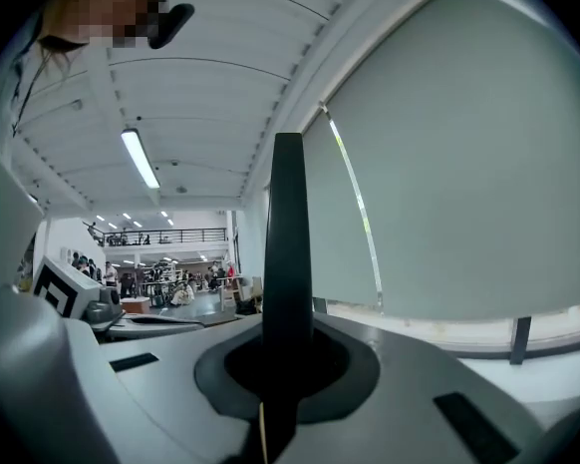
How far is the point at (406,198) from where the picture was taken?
78.4 centimetres
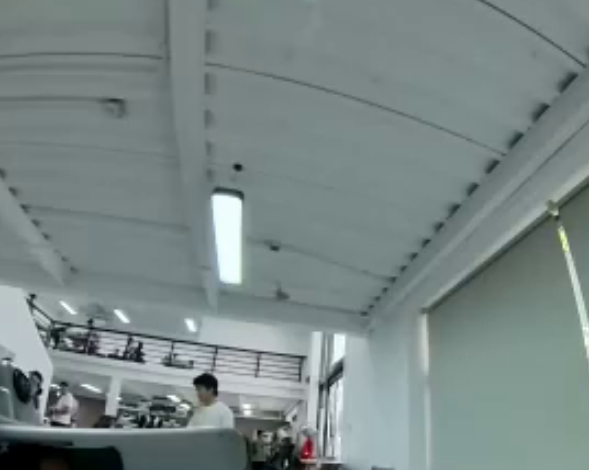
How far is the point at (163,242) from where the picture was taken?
356.4 centimetres
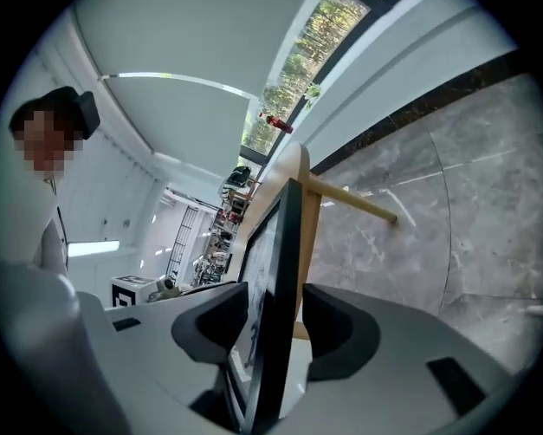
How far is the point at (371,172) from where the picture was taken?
55.5 centimetres
